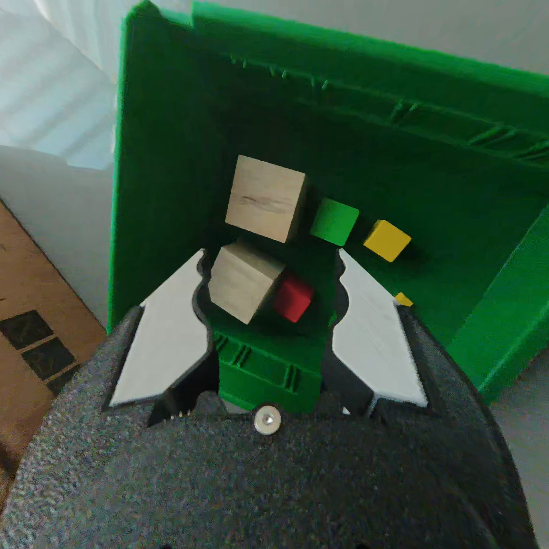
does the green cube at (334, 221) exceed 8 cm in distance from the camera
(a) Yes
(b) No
(a) Yes
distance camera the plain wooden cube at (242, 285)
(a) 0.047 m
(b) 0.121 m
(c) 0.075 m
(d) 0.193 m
(d) 0.193 m
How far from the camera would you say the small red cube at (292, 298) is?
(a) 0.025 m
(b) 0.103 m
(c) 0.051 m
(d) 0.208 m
(d) 0.208 m
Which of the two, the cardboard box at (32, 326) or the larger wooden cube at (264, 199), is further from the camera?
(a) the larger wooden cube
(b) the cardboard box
(b) the cardboard box
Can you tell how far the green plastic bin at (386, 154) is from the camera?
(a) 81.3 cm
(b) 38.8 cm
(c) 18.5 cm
(c) 18.5 cm
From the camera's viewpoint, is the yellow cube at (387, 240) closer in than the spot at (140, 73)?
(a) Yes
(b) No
(b) No
